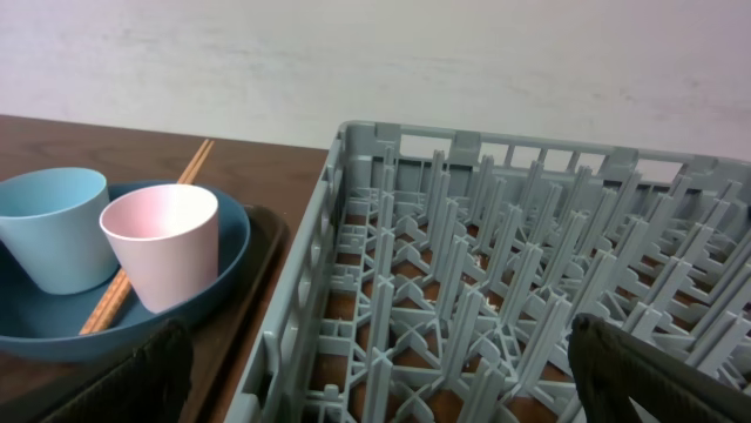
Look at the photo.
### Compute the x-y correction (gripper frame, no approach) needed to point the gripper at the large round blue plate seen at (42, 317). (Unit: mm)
left 251 and down 122

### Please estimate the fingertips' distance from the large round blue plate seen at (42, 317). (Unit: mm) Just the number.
318

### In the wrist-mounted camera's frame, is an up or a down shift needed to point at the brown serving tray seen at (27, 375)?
down

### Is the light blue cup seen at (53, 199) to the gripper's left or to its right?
left

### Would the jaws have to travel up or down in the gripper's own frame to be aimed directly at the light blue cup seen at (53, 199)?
down

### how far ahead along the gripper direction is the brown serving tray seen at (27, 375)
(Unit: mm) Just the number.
109

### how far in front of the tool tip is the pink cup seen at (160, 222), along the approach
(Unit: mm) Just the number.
199

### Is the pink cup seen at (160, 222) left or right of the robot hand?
left

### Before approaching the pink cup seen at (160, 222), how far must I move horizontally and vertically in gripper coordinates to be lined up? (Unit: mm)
left 171 and down 64

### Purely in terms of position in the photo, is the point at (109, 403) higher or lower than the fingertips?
lower

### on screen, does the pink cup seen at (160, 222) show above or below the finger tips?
above

